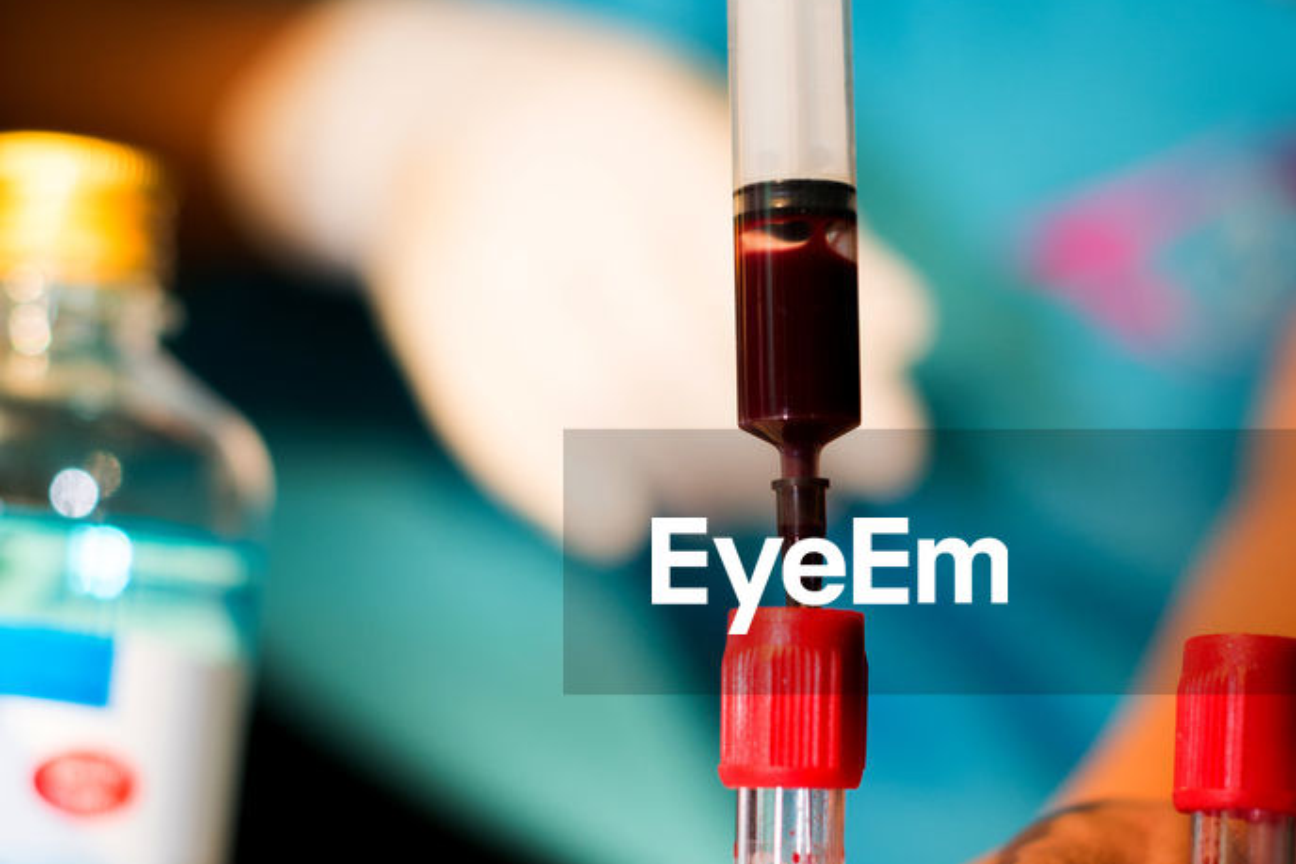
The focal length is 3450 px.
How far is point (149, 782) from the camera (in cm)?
53.5
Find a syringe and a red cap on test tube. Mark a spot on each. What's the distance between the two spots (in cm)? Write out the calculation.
Syringe: pixel (792, 72), depth ~ 41.0 cm
Red cap on test tube: pixel (1246, 723), depth ~ 38.7 cm
Offset in the image plane ~ 9.2 cm
Depth offset = 41.0 - 38.7 = 2.3 cm
Distance = sqrt(offset in the image plane**2 + depth offset**2) = sqrt(9.2**2 + 2.3**2) = 9.5 cm
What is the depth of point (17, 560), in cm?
60.7
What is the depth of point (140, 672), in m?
0.534
